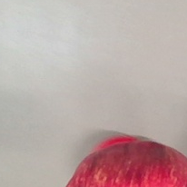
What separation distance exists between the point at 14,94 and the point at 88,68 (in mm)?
100

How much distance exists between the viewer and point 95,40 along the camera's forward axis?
0.450m

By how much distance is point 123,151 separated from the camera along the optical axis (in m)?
0.142

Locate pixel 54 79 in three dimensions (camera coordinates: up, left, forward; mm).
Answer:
(17, 48, 462)

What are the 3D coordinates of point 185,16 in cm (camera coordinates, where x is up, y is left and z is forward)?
(9.6, -11.5, 42.9)

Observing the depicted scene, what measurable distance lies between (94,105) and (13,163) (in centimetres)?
13.1

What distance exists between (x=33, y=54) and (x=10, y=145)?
0.121 metres

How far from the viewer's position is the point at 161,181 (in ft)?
0.416

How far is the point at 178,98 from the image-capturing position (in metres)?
0.437

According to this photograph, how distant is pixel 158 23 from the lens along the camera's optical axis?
436mm

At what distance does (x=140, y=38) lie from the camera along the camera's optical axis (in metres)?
0.441

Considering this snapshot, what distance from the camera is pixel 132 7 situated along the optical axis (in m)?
0.440

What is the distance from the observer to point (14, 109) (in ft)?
1.552

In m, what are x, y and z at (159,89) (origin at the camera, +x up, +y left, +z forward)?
(0.005, -0.084, 0.441)

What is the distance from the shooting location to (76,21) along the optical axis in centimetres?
45.3

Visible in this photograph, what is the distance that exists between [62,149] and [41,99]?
0.069 m
